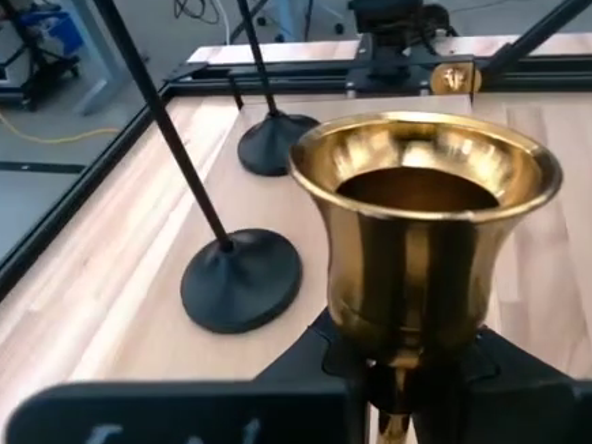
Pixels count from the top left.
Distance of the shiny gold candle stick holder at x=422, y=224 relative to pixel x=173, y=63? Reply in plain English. Around 3.3 metres, point to point.
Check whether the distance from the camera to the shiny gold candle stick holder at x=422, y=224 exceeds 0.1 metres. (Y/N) N.
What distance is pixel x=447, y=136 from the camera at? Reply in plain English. The camera is 0.1 metres from pixel x=447, y=136.
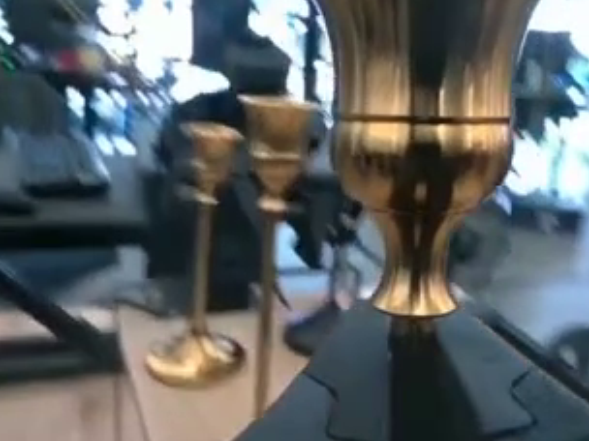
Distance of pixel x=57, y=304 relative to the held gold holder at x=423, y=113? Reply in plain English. Around 0.6 metres, point to point.
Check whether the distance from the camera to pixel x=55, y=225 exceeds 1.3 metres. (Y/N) N.
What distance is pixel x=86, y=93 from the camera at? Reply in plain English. The camera is 3.7 metres from pixel x=86, y=93.
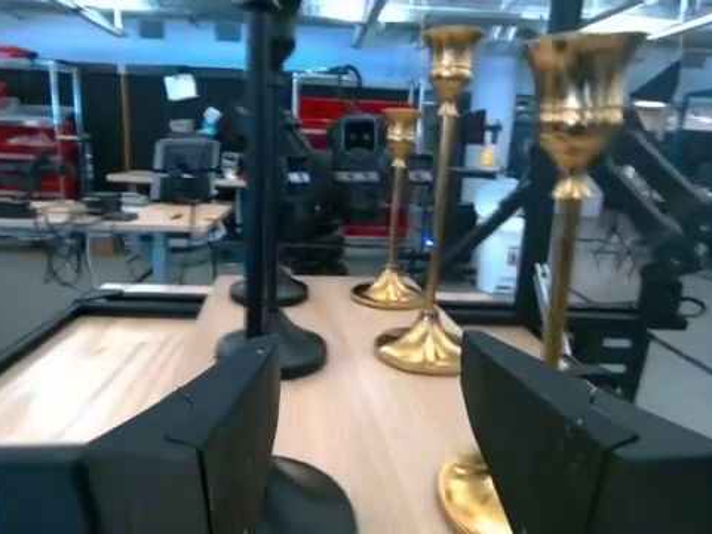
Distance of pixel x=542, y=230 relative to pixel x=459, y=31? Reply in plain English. Around 0.6 metres, point to point.
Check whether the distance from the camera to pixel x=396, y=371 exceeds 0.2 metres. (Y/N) Y.
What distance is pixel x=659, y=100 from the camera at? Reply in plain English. The camera is 4.9 metres from pixel x=659, y=100.
